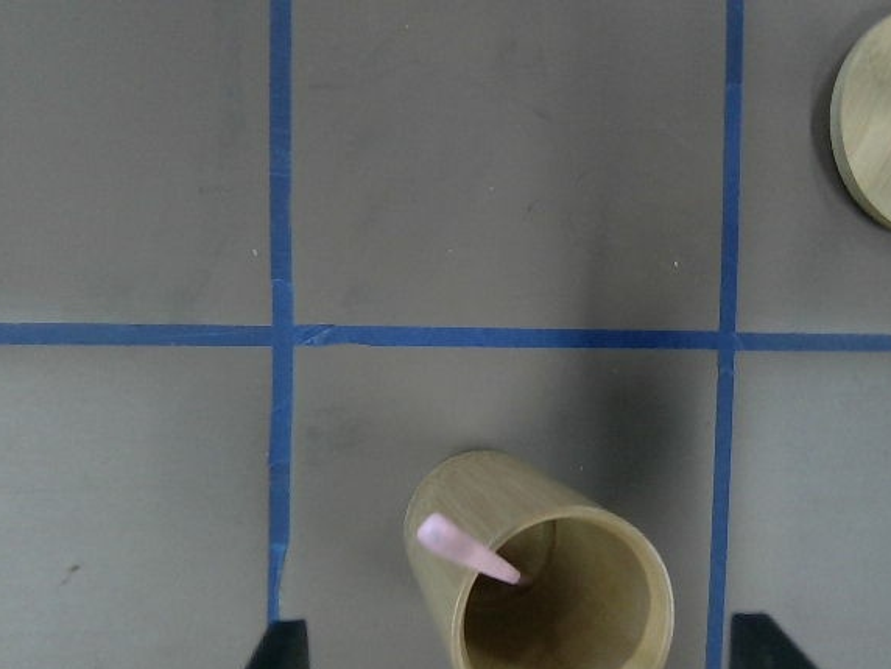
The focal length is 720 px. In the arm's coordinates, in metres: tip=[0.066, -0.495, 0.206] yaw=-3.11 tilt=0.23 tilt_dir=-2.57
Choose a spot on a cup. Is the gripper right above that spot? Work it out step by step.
Cup: at (559, 654)
Where the gripper would land: (431, 528)
Error right in the image ≈ 0.054 m
Error up in the image ≈ -0.057 m
Image right, in the arm's axes = (cos(yaw), sin(yaw)) = (cos(-3.11), sin(-3.11)) = (-1.000, -0.032)
Image up, in the arm's axes = (-sin(yaw), cos(yaw)) = (0.032, -1.000)
Move = error right × image right + error up × image up = 0.054 × (-1.000, -0.032) + (-0.057) × (0.032, -1.000) = (-0.056, 0.055) m
Target = tip + move = (0.066, -0.495) + (-0.056, 0.055) = (0.010, -0.440) m
Length of the move = √((-0.056)² + 0.055²) = 0.078 m
Lined up (within 0.02 m)? 0.078 ≥ 0.02, so no
